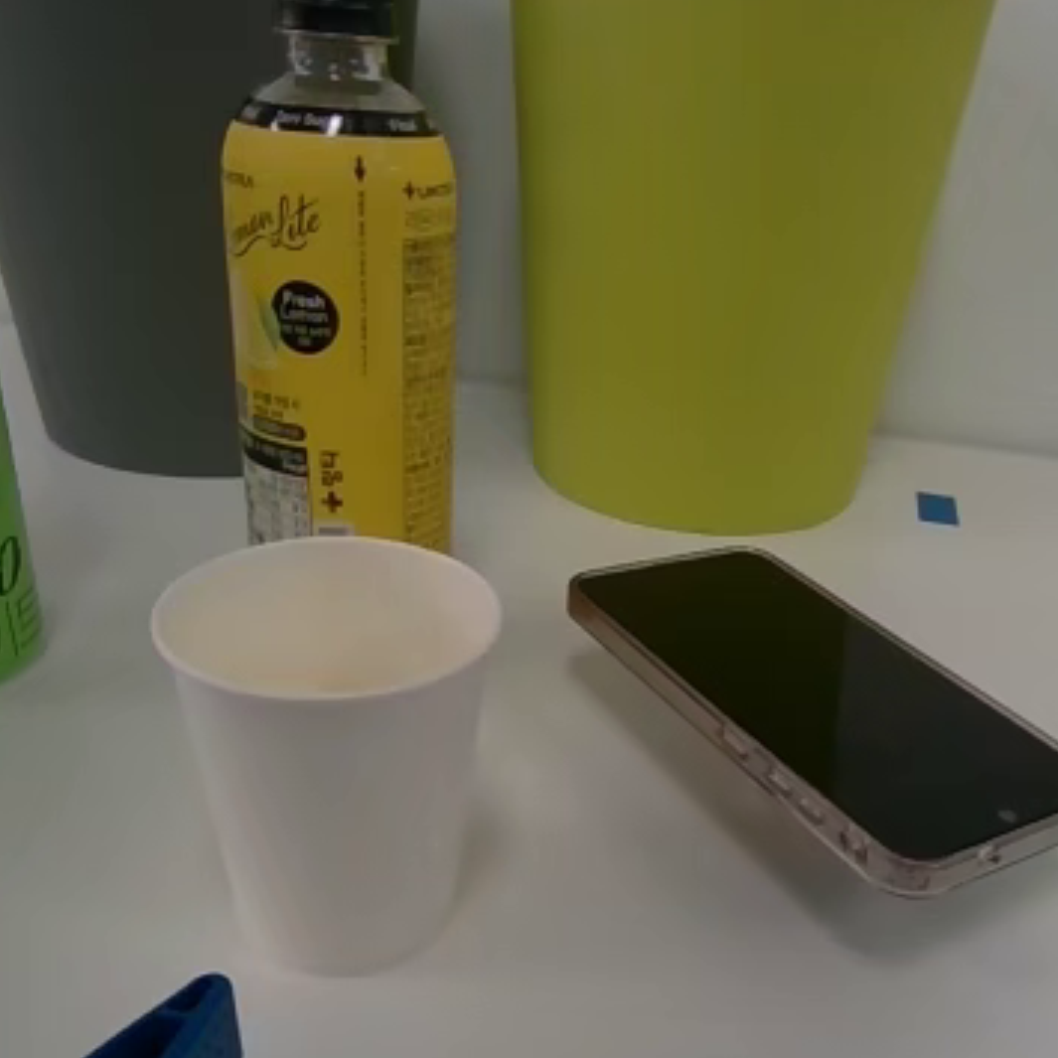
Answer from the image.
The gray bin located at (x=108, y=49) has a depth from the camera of 0.41 m.
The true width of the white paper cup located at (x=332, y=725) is 0.06 m.
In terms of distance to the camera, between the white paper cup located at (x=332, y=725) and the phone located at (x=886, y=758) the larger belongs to the phone.
